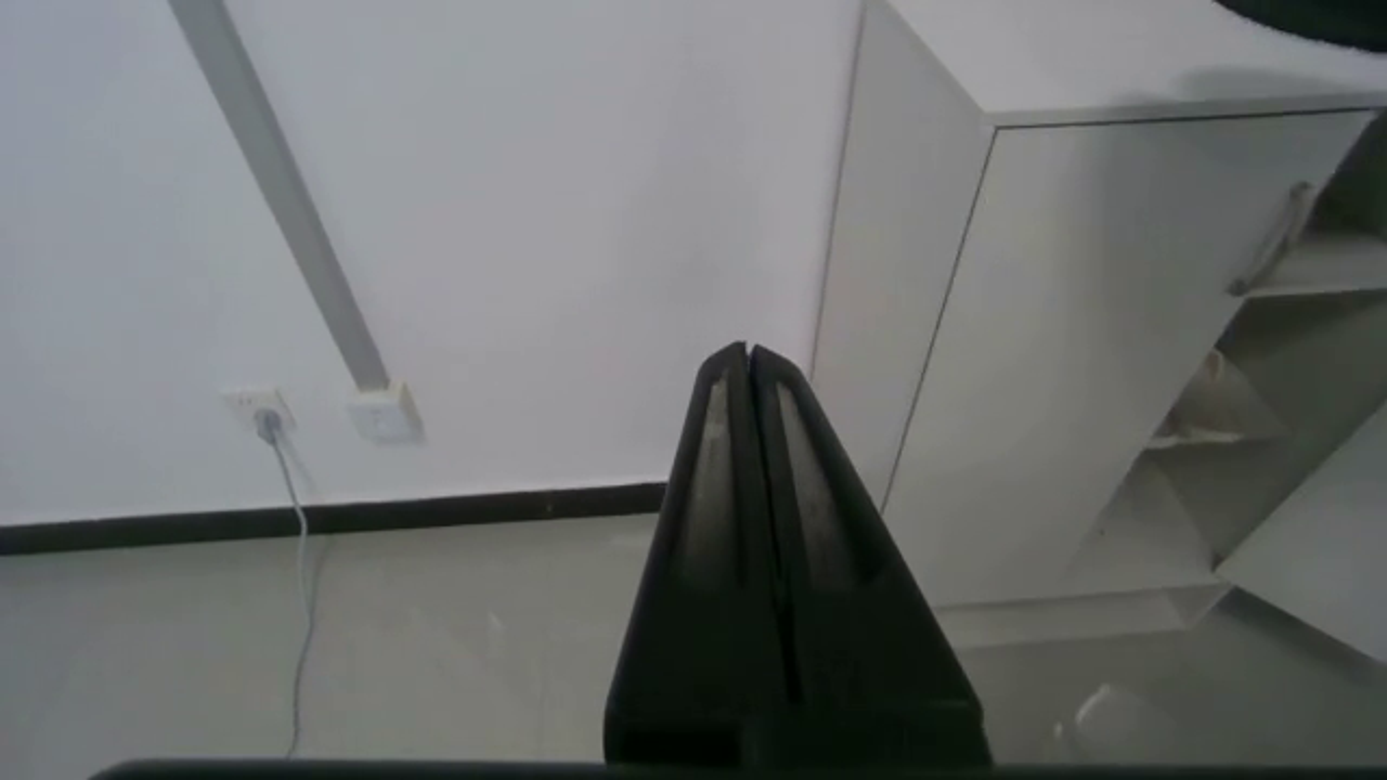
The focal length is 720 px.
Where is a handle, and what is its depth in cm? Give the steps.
Location: (1297, 213)
Edges: (1244, 295), (1312, 186)
Size in pixels = √((1312 − 1244)² + (295 − 186)²) = 128 px
Physical size ≈ 8.5 cm
Depth = focal length × physical size ÷ size in pixels = 720 × 8.5 ÷ 128 = 47.8 cm
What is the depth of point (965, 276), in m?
0.496
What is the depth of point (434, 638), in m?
1.012
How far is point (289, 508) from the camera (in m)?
1.064
